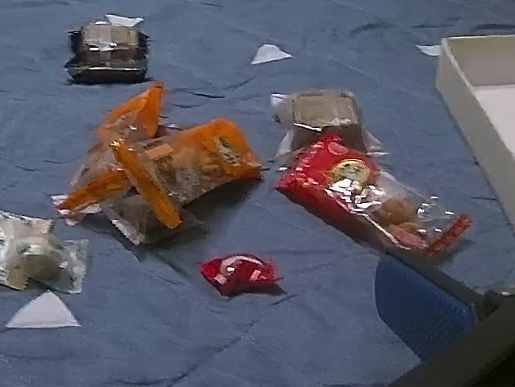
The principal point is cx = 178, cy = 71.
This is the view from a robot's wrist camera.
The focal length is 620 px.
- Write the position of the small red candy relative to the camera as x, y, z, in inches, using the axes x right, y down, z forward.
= (1.5, 3.7, 14.0)
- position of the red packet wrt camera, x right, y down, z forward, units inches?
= (5.3, 2.1, 15.8)
